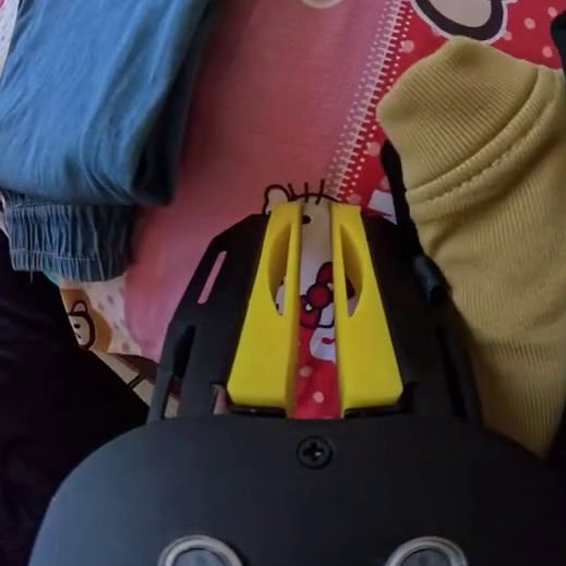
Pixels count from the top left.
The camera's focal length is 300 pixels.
(1) Depth reading at pixel column 187, row 181 (millimetres)? A rough figure will do.
Solution: 146 millimeters.
(2) Say how far pixel column 363, row 356 is from pixel column 290, row 170. I need it in millimetres. A rough figure will do.
Solution: 90 millimeters.
(3) how far apart pixel column 193, row 172 and pixel column 187, row 181
I need it in millimetres. A rough figure will do.
Solution: 6 millimeters.
